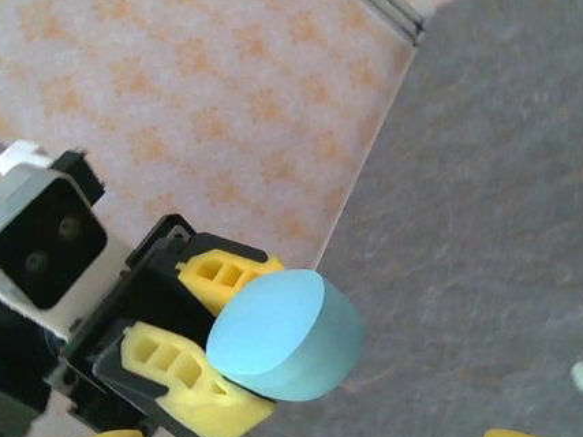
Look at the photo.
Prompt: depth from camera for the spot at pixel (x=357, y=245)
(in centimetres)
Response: That's 72.0 centimetres.

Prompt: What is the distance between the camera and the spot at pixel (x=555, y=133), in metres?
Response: Close to 0.517 metres.

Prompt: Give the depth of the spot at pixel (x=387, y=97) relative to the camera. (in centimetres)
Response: Around 92.9 centimetres.

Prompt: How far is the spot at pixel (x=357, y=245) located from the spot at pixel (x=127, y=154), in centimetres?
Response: Looks like 33.8 centimetres.

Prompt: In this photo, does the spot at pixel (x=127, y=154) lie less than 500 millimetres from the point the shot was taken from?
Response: no

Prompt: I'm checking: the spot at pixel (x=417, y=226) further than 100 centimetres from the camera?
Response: no

